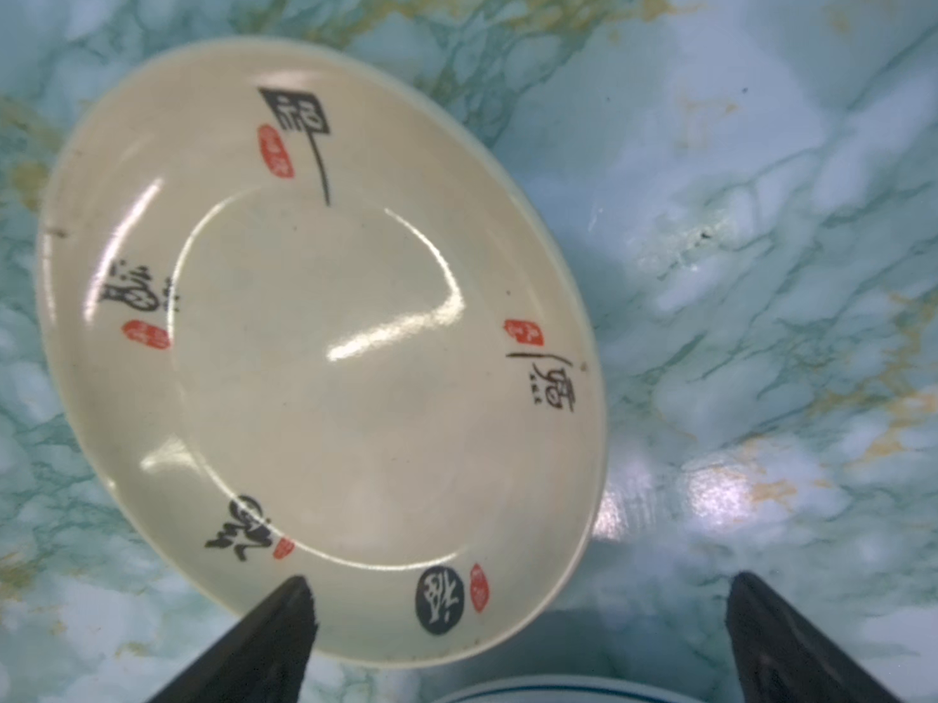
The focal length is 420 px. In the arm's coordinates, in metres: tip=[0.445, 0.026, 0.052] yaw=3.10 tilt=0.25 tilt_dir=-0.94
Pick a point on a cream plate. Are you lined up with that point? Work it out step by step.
Cream plate: at (321, 341)
Going straight down, the gripper lands at: (523, 545)
Offset right in the picture: about -0.061 m
Offset up in the picture: about 0.046 m
Picture right, in the arm's axes = (cos(yaw), sin(yaw)) = (cos(3.10), sin(3.10)) = (-0.999, 0.042)
Picture up, in the arm's axes = (-sin(yaw), cos(yaw)) = (-0.042, -0.999)
Move = offset right * picture right + offset up * picture up = -0.061 * (-0.999, 0.042) + 0.046 * (-0.042, -0.999) = (0.059, -0.049) m
Goal = tip + move = (0.445, 0.026) + (0.059, -0.049) = (0.504, -0.023) m
Distance to move = sqrt(0.059^2 + (-0.049)^2) = 0.077 m
Lined up (within 0.02 m)? 0.077 >= 0.02, so no
